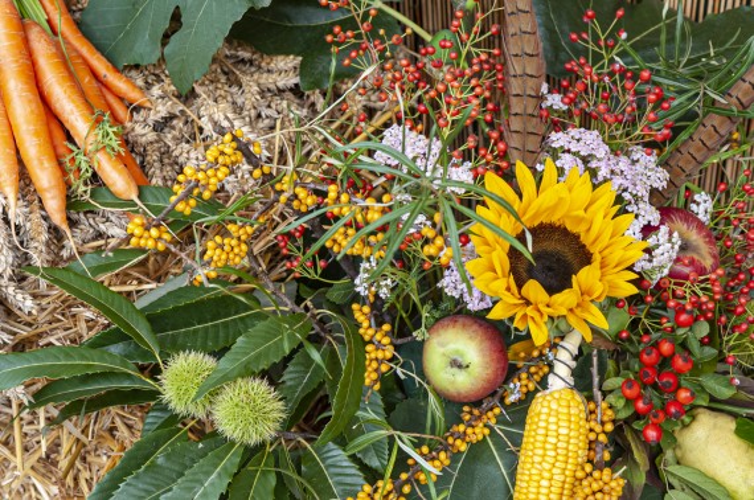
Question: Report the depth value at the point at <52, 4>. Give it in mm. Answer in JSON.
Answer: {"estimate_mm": 961}

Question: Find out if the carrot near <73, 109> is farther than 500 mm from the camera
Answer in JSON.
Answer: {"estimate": true}

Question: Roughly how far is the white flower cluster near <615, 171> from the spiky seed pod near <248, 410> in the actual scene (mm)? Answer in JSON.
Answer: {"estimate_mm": 332}

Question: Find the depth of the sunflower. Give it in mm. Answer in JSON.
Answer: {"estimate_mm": 832}

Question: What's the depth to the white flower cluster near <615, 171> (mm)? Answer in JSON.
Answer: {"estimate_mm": 853}

